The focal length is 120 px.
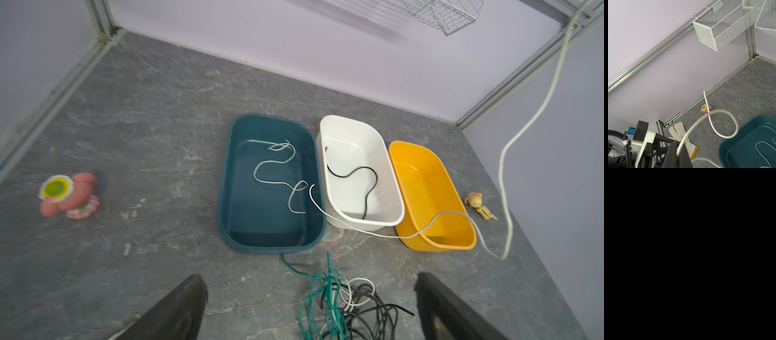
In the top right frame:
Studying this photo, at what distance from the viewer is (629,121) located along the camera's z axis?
66.4 cm

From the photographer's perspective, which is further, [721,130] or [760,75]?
[760,75]

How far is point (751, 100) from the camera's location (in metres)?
0.617

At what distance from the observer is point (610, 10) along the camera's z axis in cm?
39.4

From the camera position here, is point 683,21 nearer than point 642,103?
Yes

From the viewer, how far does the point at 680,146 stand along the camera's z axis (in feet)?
0.285

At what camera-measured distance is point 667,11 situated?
0.484m

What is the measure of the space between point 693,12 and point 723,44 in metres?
0.199

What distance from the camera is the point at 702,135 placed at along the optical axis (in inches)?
23.83

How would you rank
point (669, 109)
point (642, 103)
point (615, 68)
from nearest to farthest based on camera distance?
point (615, 68) < point (642, 103) < point (669, 109)

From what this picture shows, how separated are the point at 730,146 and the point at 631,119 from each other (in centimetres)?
53.6

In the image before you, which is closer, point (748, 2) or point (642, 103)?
point (748, 2)

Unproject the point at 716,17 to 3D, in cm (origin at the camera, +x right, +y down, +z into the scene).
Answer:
(11.0, -29.0, 56.9)

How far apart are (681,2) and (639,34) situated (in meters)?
0.218

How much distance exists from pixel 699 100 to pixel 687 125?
0.166 meters

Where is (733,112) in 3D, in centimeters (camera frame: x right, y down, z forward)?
(19.6, 12.9, 61.8)

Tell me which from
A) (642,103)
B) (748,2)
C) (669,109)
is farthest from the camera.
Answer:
(669,109)

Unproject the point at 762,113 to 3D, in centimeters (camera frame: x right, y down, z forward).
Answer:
(29.7, 12.0, 56.2)

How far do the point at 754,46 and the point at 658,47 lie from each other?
1.919 ft

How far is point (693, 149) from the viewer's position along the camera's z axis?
56.8 cm

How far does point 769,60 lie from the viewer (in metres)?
0.722

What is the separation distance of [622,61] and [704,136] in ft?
1.670

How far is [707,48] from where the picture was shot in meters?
0.661
